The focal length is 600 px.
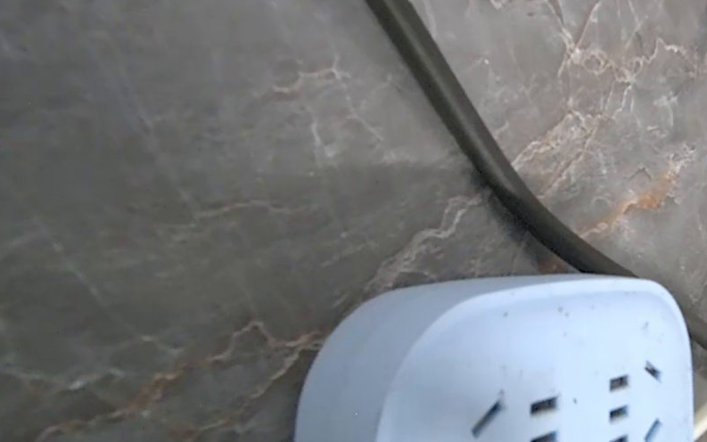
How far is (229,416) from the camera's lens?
0.364 ft

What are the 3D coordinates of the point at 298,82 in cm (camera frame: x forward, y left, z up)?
(11.9, 0.8, 2.3)

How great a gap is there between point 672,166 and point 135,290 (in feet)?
0.527

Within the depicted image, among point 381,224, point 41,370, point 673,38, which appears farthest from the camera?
point 673,38

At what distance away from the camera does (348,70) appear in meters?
0.124

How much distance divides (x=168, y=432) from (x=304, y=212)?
1.58 inches

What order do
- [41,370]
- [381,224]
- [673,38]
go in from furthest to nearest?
[673,38], [381,224], [41,370]

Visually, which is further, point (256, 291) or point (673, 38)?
point (673, 38)

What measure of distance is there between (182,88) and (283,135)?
17 mm

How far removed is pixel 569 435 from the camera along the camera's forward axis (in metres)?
0.110

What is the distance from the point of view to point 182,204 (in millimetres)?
109

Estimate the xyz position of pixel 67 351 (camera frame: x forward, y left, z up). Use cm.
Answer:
(10.1, 3.8, -1.8)

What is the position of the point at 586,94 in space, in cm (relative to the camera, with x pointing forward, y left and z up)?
(16.1, -6.5, 3.4)

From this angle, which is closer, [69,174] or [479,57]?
[69,174]

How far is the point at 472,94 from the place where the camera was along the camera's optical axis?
14.0cm

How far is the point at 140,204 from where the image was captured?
106mm

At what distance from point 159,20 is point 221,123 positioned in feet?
0.053

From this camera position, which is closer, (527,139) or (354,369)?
(354,369)

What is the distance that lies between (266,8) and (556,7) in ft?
0.263

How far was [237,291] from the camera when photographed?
11.3cm

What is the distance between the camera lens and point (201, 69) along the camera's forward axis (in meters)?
0.111

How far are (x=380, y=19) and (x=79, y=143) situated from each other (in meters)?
0.055

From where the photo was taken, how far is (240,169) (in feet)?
0.373
